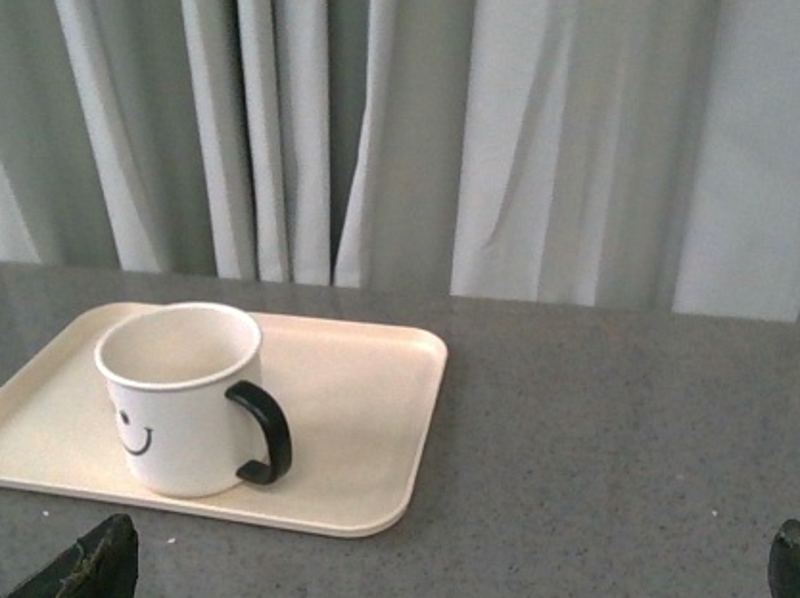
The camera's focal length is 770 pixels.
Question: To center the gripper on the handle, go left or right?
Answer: left

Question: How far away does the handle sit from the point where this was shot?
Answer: 421 mm

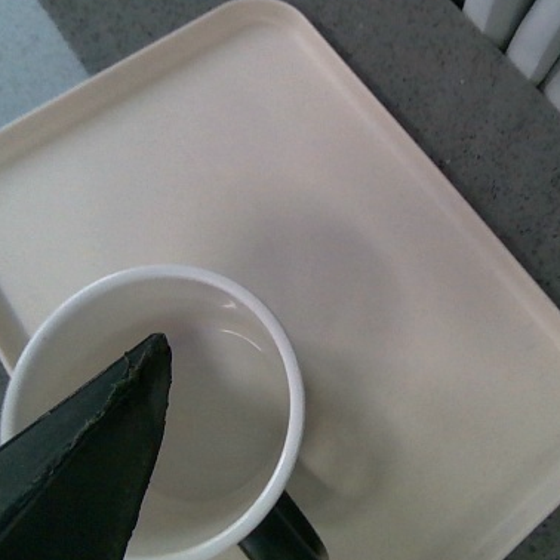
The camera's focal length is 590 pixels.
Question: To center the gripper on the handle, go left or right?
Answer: left

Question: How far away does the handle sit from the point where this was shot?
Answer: 193 mm

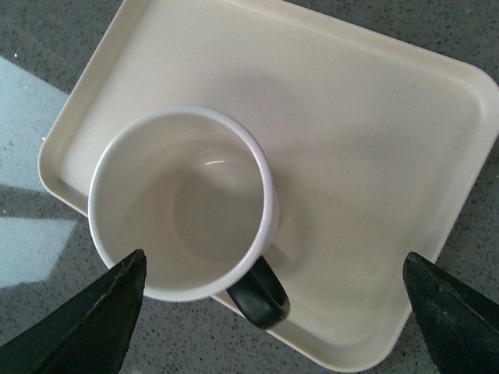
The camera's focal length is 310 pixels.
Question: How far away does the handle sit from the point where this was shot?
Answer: 147 mm

